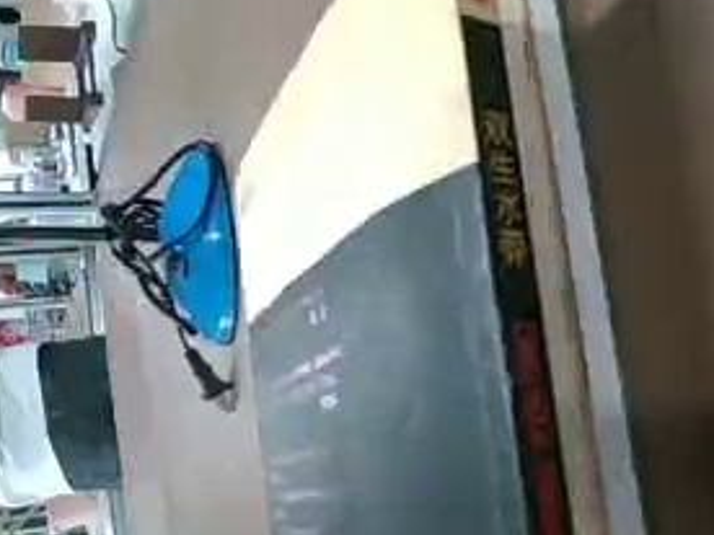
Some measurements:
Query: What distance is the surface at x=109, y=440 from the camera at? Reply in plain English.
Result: By my estimate, the surface at x=109, y=440 is 234 centimetres from the camera.
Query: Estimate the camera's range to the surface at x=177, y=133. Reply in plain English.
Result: The range from the camera to the surface at x=177, y=133 is 87 centimetres.
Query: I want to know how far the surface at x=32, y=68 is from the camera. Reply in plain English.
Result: The photo places the surface at x=32, y=68 at a depth of 224 centimetres.
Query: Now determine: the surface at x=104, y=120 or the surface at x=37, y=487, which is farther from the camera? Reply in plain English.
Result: As for the surface at x=104, y=120 and the surface at x=37, y=487, the farther away is the surface at x=37, y=487.
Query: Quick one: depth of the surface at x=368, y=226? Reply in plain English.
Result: By my estimate, the surface at x=368, y=226 is 22 centimetres from the camera.
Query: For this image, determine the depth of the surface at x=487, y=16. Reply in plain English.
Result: Seen from the camera, the surface at x=487, y=16 lies at a depth of 19 centimetres.
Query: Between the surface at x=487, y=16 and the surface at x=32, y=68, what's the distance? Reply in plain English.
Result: The distance from the surface at x=487, y=16 to the surface at x=32, y=68 is 219 centimetres.
